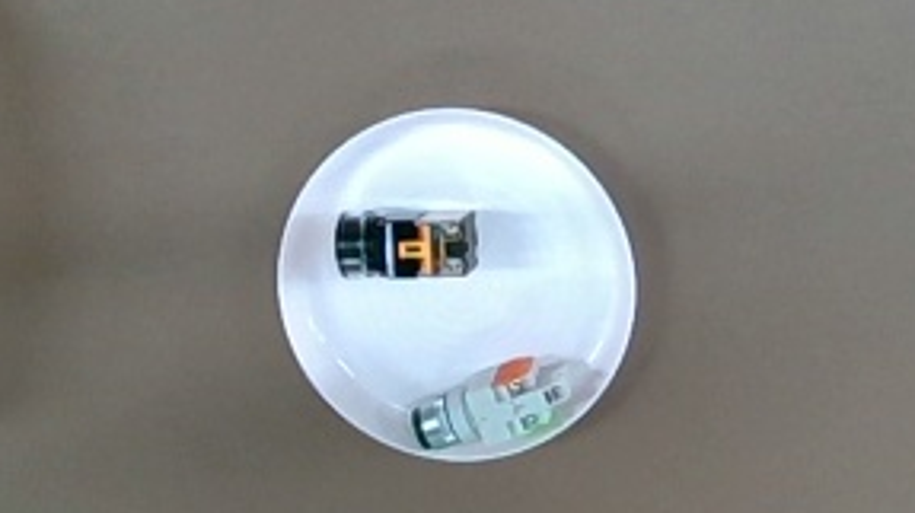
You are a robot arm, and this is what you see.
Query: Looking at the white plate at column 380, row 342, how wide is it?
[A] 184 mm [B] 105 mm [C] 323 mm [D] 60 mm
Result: [A]
